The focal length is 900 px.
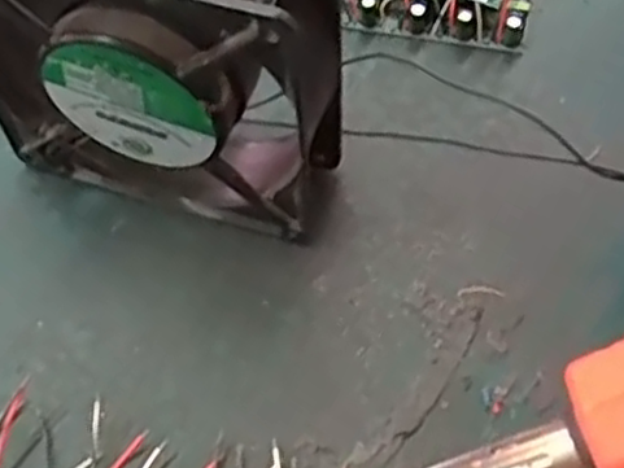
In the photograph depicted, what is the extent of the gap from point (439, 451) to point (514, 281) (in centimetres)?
6.9

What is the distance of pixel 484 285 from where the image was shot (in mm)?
322

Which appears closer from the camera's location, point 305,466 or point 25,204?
point 305,466

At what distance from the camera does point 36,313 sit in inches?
12.58

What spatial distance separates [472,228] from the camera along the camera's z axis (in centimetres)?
33.2

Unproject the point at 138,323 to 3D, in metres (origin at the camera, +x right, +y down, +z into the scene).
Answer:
(-0.060, 0.031, 0.316)

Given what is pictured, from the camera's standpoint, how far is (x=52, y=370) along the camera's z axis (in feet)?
1.011

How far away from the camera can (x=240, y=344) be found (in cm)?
31.2

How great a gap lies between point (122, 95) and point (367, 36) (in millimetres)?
141

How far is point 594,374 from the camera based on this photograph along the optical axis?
18.9cm

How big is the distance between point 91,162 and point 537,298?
0.565 ft

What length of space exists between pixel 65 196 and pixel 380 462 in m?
0.154

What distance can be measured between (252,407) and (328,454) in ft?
0.095

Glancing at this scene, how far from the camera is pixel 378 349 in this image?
311 millimetres

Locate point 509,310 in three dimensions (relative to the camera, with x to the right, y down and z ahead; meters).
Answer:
(0.069, 0.027, 0.317)

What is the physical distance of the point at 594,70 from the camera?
36.9cm

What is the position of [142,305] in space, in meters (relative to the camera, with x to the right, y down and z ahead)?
(-0.060, 0.025, 0.320)

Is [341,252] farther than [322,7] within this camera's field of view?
Yes

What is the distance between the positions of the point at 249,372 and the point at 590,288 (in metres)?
0.126

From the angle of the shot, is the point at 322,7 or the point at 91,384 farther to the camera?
the point at 91,384

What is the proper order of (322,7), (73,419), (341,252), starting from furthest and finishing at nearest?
(341,252) → (73,419) → (322,7)

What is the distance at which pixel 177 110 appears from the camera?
281 mm

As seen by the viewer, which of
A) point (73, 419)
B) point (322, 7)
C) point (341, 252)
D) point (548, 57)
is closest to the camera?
point (322, 7)
